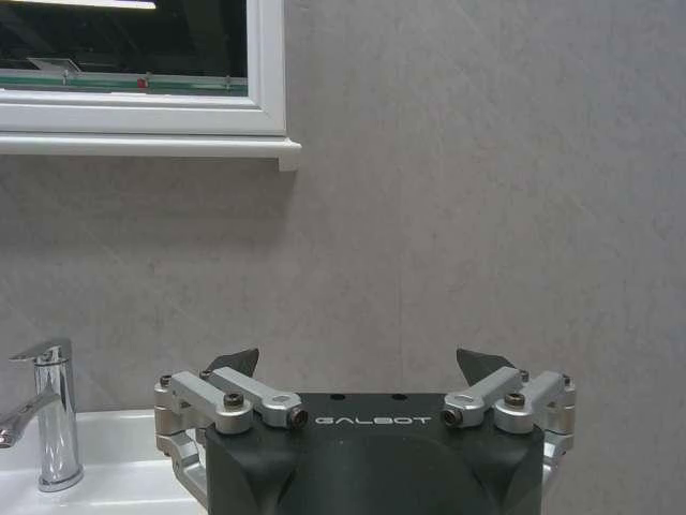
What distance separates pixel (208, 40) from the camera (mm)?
559 mm.

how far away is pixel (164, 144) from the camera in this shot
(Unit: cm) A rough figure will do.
50 cm.

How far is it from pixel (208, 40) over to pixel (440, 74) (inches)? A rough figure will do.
13 in.

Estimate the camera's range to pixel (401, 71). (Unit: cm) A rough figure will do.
63 cm.

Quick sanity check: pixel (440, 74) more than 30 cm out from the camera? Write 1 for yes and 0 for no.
1

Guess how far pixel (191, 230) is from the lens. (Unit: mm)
625 mm.

